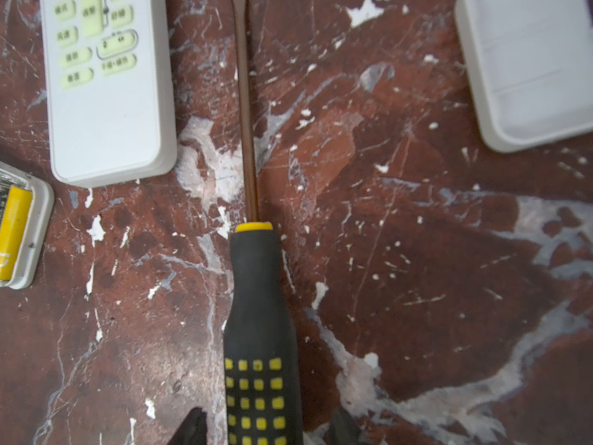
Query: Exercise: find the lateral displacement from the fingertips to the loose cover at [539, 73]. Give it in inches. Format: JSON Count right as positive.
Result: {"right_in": 3}
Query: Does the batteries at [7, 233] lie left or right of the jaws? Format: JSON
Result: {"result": "left"}
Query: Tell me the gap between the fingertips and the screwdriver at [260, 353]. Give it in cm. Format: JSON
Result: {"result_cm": 2}
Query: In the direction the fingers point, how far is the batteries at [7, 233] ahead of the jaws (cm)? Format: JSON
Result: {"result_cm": 7}
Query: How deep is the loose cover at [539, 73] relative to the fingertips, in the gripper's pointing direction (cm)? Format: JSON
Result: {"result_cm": 4}
